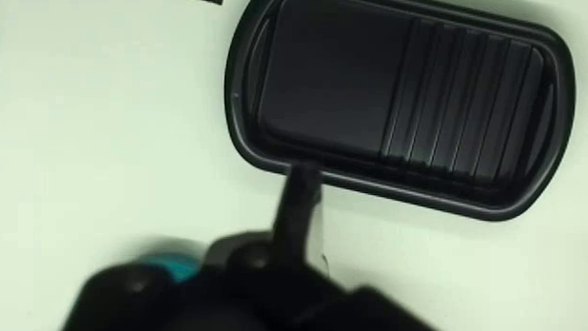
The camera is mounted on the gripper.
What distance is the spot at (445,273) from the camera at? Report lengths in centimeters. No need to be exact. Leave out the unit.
57

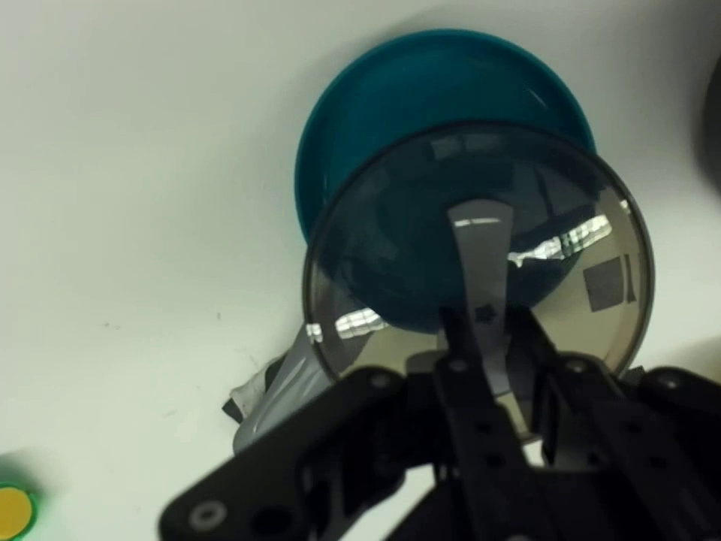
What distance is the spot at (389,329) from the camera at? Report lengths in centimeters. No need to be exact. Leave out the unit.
18

